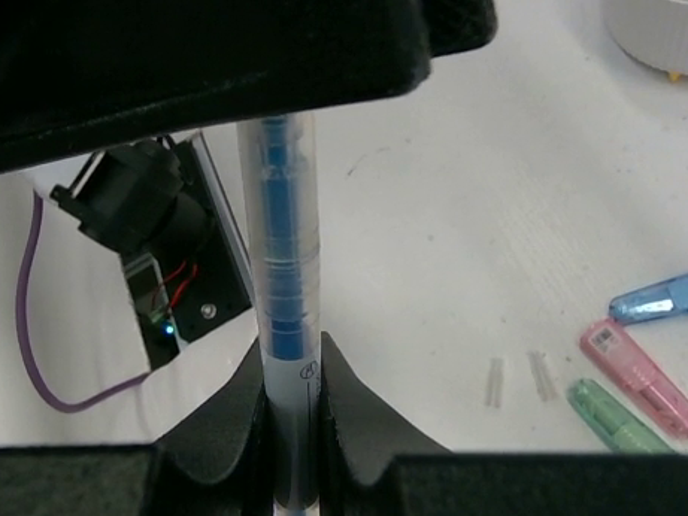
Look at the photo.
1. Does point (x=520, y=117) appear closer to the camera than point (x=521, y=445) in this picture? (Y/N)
N
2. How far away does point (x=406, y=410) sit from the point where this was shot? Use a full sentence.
From where the picture was taken, point (x=406, y=410) is about 43.6 centimeters away.
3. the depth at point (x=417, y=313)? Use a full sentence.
From the viewpoint of this photo, point (x=417, y=313) is 45.7 centimeters away.
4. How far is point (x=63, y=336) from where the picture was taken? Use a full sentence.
The camera is separated from point (x=63, y=336) by 56.2 centimeters.
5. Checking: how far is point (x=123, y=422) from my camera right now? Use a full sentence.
The camera's distance to point (x=123, y=422) comes out to 50.7 centimeters.
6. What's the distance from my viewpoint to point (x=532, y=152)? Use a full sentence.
The picture puts point (x=532, y=152) at a depth of 46.8 centimeters.
